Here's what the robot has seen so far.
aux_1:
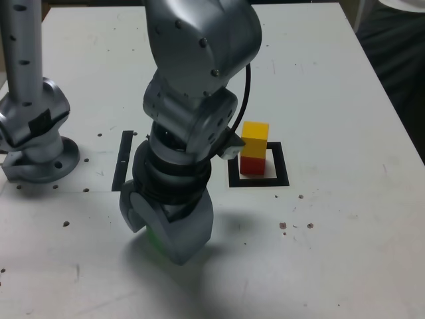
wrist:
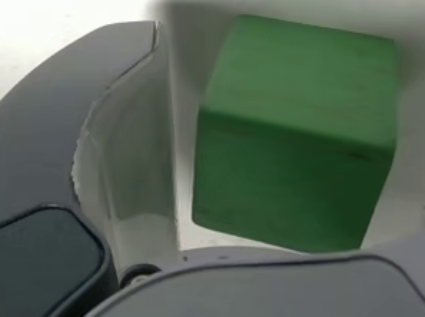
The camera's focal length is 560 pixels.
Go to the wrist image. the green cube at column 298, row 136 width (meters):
0.038
